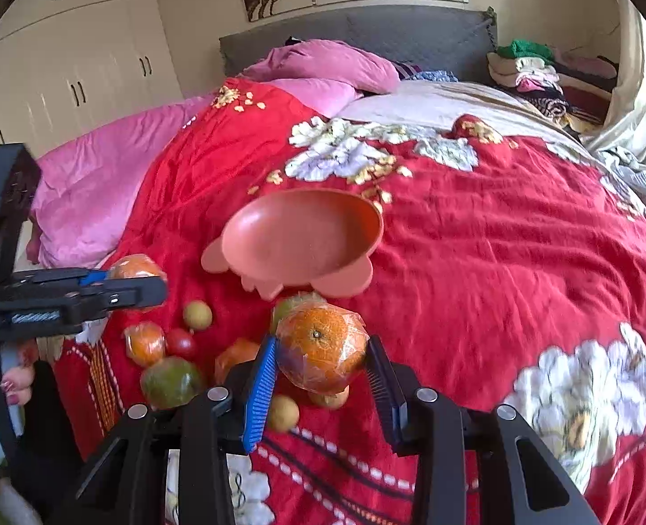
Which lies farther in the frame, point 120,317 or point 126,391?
point 120,317

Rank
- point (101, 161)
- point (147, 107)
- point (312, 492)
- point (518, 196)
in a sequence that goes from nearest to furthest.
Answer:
point (312, 492) → point (518, 196) → point (101, 161) → point (147, 107)

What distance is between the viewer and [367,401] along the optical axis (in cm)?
14.7

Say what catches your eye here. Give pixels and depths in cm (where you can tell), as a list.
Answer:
- red bedspread (482, 256): 21.1 cm
- white wardrobe (69, 65)

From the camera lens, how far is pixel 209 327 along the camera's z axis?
211 mm

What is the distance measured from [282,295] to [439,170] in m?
0.259

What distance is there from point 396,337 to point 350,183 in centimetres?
21.2

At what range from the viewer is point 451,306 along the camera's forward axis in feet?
0.574

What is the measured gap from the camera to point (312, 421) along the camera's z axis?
147mm

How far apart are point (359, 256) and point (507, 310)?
5.00 inches

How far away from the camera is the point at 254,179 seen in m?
0.386

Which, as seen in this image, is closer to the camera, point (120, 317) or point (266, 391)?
point (266, 391)

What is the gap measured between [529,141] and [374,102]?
55.8cm

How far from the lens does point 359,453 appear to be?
12.5 centimetres

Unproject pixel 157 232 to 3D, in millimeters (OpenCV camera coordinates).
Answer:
(-235, -45, 338)

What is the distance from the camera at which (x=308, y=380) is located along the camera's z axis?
102 millimetres

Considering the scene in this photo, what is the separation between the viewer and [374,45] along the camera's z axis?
4.760 feet

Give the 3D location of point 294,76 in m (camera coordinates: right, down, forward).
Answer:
(-0.092, -0.612, 0.752)
